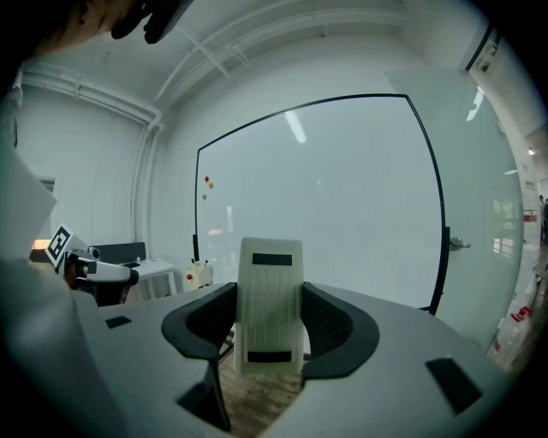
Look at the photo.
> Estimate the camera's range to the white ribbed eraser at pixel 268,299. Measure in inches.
3.9in
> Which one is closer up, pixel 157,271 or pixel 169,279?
pixel 157,271
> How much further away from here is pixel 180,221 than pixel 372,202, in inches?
39.6in
